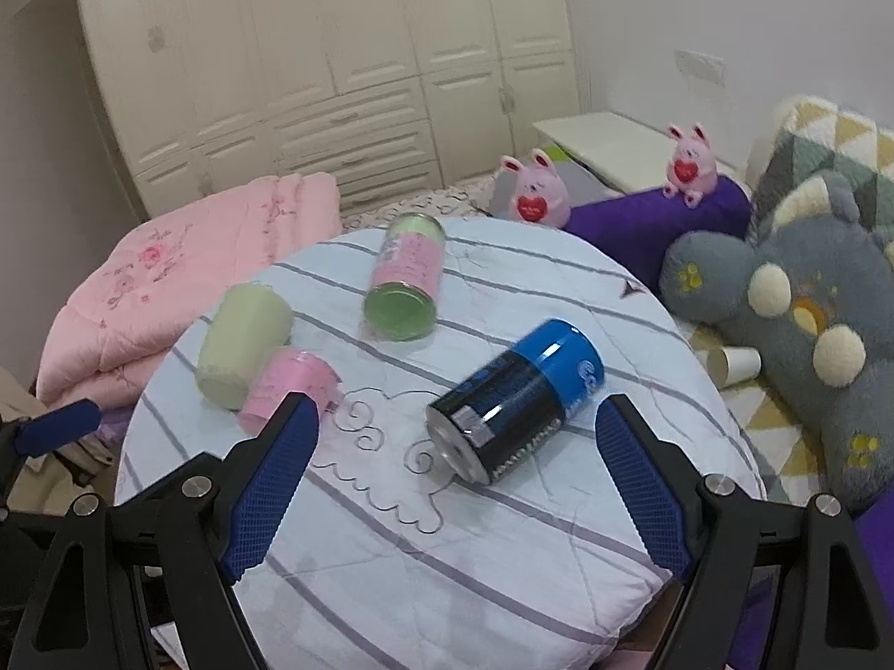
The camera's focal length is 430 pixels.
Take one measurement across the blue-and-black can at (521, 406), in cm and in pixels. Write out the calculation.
Physical size ≈ 6.1 cm
Edges: (490, 362), (546, 440)
Size in pixels = √((546 − 490)² + (440 − 362)²) = 96 px
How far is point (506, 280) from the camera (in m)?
0.436
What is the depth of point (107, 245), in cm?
249.7
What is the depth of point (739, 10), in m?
0.791
